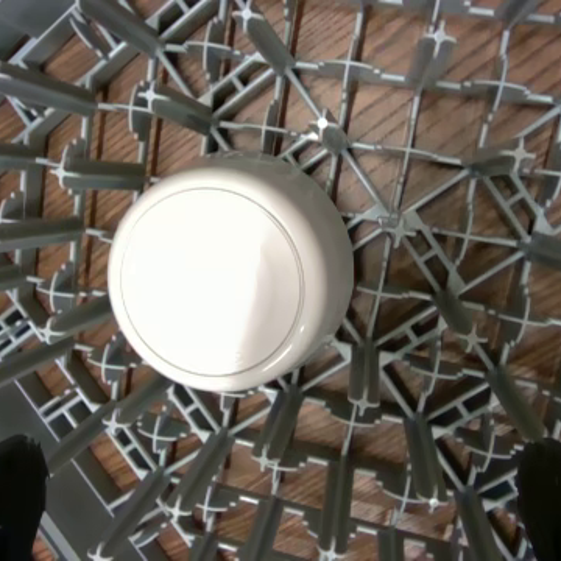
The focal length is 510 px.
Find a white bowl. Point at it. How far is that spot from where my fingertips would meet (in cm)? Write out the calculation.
Where the fingertips would meet: pixel (279, 464), depth ≈ 9.5 cm
White bowl: pixel (231, 281), depth ≈ 21.6 cm
Forward = object depth - fingertip depth = 21.6 - 9.5 = 12.1 cm
Right of the fingertips ≈ -2.1 cm
Down from the fingertips ≈ -3.4 cm
Straight-line distance = √(forward² + right² + down²) = √(12.1² + (-2.1)² + (-3.4)²) = 12.7 cm
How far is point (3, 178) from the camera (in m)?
0.33
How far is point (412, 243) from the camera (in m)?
0.28
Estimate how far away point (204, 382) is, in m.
0.23
